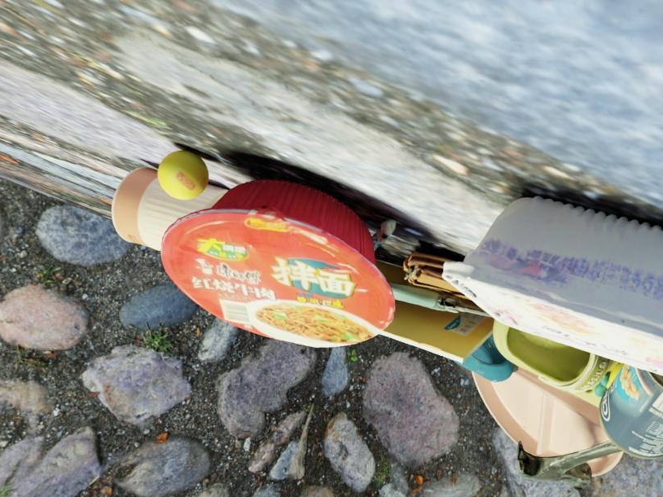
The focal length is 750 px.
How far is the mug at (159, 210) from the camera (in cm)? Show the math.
Edges: (122, 180), (213, 205)
True size: about 10.0 cm
Size in the image = sqrt((213 - 122)^2 + (205 - 180)^2) = 94 px
Distance from the camera = focal length * true size / size in the image = 750 * 10.0 / 94 = 79.8 cm
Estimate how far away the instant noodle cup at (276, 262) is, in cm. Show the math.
Edges: (163, 235), (394, 314)
True size: about 20.3 cm
Size in the image = sqrt((394 - 163)^2 + (314 - 235)^2) = 244 px
Distance from the camera = focal length * true size / size in the image = 750 * 20.3 / 244 = 62.4 cm
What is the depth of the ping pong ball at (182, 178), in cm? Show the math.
Edges: (157, 175), (208, 175)
True size: about 4.2 cm
Size in the image = 208 - 157 = 51 px
Distance from the camera = focal length * true size / size in the image = 750 * 4.2 / 51 = 61.8 cm
